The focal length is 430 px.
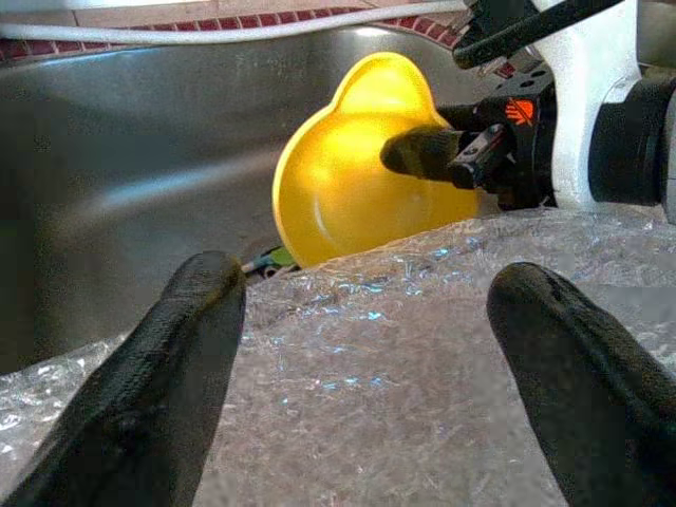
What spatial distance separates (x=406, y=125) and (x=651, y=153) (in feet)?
0.394

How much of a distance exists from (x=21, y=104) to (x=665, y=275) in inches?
16.41

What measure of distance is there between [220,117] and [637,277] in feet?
1.267

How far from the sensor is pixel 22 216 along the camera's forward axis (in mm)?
336

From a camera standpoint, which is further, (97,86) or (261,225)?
(261,225)

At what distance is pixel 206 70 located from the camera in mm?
388

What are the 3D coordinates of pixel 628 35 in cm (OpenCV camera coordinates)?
(9.9, -7.5, 14.5)

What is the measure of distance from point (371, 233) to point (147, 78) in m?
0.263

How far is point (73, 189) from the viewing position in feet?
1.239

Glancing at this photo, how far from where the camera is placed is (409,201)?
0.243 meters

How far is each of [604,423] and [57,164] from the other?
421 millimetres

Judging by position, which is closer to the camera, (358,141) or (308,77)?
(358,141)

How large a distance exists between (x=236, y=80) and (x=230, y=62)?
0.018 metres

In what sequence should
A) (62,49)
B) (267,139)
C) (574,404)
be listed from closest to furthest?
(574,404) → (62,49) → (267,139)

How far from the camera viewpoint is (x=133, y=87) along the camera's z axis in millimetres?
364

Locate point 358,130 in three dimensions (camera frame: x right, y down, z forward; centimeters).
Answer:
(0.9, -6.8, 23.3)

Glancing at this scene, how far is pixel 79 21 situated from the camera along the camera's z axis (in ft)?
1.203

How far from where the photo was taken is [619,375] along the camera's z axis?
0.208ft

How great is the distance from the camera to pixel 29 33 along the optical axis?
31.5 centimetres

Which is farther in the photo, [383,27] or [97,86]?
[383,27]

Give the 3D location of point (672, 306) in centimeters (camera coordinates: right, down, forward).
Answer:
(10.3, 1.7, 13.1)

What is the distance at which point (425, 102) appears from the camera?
0.716 feet

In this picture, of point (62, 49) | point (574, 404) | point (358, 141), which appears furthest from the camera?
point (62, 49)
